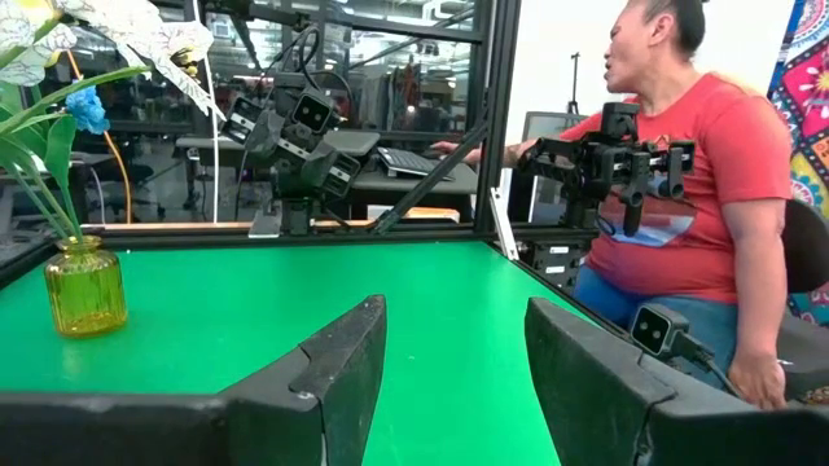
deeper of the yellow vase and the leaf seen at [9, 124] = yellow vase
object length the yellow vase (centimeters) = 10.2
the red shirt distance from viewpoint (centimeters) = 79.6
